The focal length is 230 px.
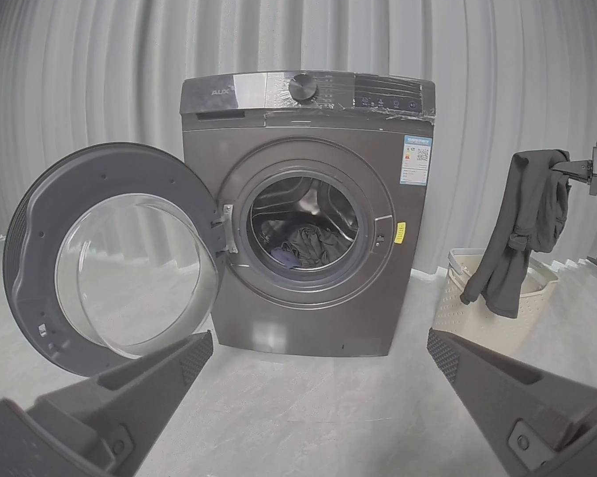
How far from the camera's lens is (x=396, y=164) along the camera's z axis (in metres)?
0.465

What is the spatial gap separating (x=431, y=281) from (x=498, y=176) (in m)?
0.682

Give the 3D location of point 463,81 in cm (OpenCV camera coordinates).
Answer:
(75.0, -70.9, 74.4)

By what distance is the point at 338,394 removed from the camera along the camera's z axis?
24.74 inches

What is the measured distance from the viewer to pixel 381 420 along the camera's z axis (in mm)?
534

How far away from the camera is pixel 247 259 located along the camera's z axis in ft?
2.039

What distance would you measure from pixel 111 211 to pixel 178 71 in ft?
3.085

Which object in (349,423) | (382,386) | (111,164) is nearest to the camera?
(111,164)

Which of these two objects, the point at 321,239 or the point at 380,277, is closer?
the point at 380,277

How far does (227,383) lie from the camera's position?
0.663 m

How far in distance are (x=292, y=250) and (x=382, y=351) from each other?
1.547ft

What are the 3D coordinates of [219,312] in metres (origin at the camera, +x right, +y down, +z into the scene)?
(-0.258, 0.242, 0.717)

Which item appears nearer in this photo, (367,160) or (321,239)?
(367,160)

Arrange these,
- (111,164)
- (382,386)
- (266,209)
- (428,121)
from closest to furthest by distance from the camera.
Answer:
(111,164)
(428,121)
(382,386)
(266,209)

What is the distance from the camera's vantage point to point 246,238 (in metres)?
0.594

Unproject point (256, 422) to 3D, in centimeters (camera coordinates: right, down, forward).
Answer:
(-12.4, 51.8, 55.0)

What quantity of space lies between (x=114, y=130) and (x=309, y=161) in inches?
46.48

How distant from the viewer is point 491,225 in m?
1.021

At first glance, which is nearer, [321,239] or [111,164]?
[111,164]

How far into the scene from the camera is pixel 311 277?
0.666 m

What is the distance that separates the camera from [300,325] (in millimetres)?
697

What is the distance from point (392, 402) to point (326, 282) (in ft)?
1.407

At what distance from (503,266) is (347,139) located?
46.2cm
